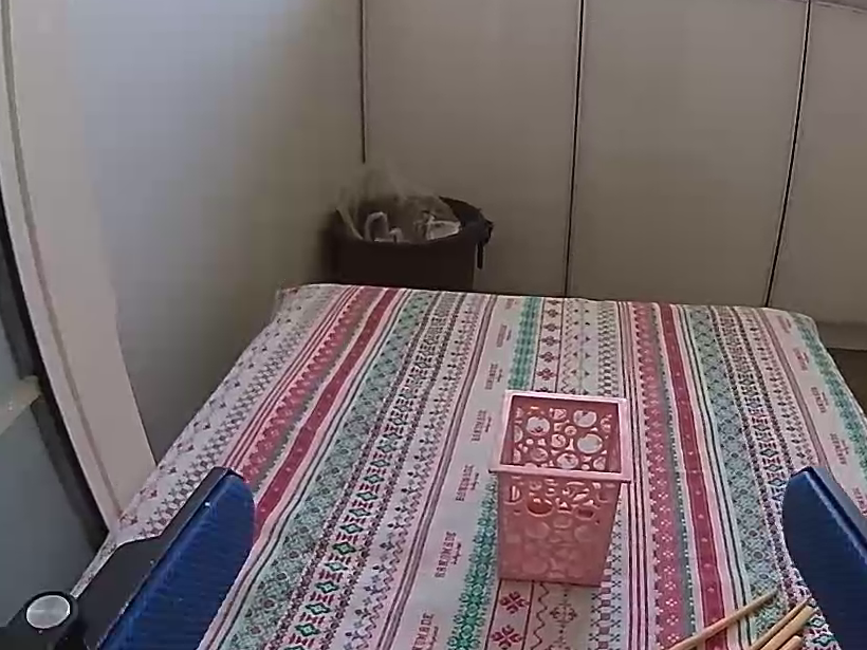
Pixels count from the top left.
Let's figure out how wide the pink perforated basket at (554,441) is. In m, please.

0.066 m

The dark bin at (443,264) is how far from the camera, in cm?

103.8 cm

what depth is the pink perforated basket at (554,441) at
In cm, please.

39.7 cm

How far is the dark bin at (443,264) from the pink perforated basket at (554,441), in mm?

672 mm

